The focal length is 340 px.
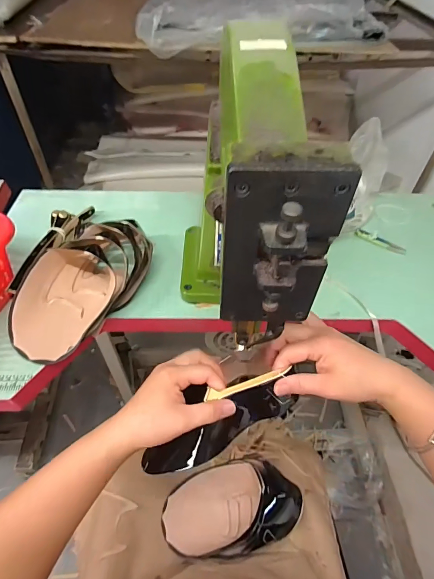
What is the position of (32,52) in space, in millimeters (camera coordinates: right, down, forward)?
(-545, -700, 999)

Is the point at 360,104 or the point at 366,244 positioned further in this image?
the point at 360,104

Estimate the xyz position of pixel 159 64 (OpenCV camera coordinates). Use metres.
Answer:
(-0.314, -1.227, 1.840)

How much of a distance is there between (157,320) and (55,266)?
0.186m

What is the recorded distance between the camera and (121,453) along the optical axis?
31.3 centimetres

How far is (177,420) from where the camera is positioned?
0.318 metres

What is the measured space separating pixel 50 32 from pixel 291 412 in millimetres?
1480

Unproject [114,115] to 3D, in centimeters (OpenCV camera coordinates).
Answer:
(-58.7, -99.1, 192.8)

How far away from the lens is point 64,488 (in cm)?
29.7

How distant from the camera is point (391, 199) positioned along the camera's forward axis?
76.7 cm

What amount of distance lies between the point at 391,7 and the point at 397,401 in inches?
77.39

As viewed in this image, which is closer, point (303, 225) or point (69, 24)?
point (303, 225)

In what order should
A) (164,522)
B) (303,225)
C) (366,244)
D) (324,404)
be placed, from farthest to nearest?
(324,404), (366,244), (164,522), (303,225)

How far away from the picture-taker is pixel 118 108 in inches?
75.66

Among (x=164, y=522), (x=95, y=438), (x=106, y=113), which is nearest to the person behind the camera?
(x=95, y=438)

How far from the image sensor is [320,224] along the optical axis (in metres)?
0.215

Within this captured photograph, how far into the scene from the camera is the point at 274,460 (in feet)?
1.960

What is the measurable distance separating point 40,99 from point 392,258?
1685 mm

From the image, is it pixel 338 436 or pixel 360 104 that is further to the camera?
pixel 360 104

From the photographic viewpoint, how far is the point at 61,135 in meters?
1.770

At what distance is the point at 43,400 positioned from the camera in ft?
3.637

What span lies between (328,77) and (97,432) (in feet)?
7.466

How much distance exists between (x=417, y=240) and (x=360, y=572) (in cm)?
90.0
